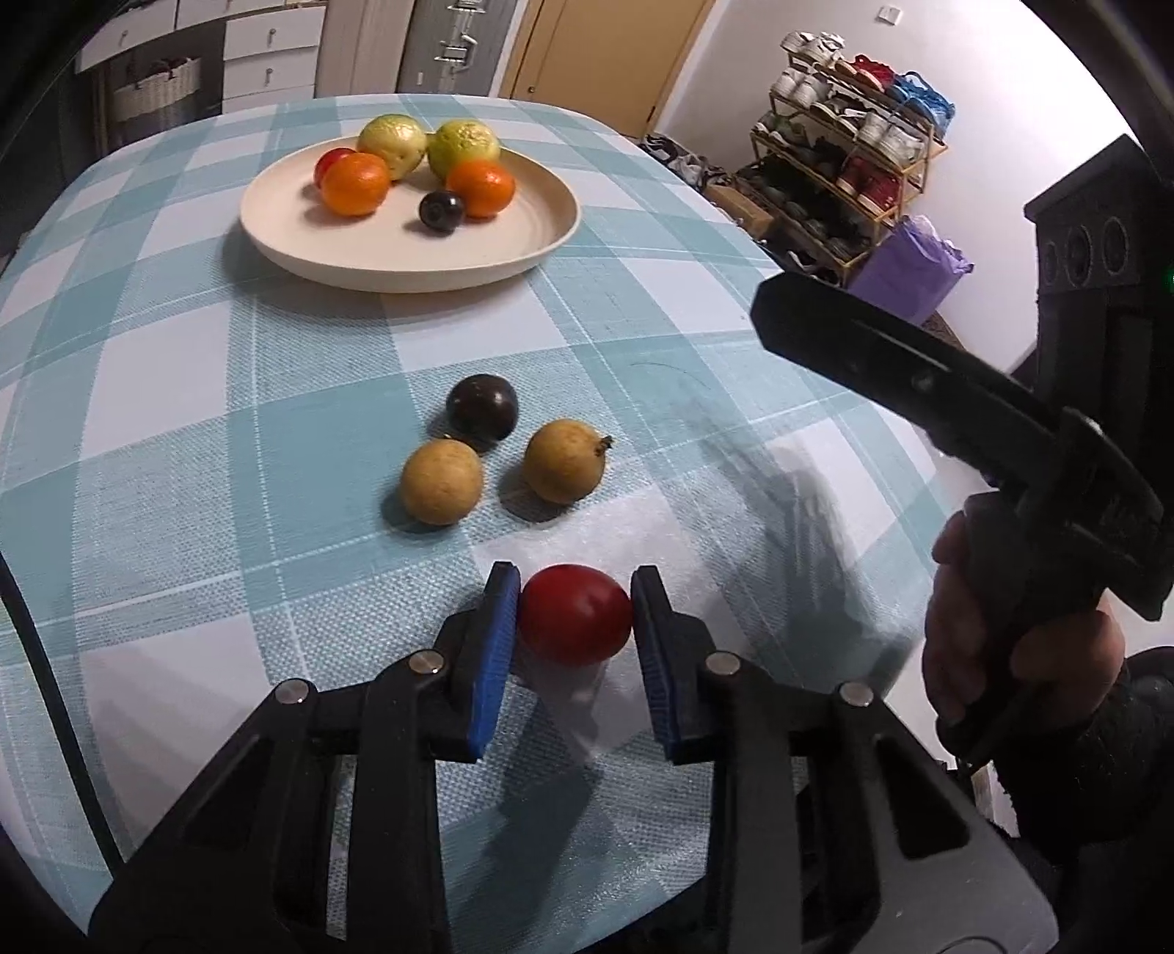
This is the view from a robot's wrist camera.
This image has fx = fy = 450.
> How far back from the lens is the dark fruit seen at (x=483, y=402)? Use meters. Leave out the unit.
0.146
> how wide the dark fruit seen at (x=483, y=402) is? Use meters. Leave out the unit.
0.024
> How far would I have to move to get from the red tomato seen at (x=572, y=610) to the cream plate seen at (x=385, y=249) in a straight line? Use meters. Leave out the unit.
0.198
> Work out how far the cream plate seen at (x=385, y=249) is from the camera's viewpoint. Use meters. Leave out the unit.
0.201
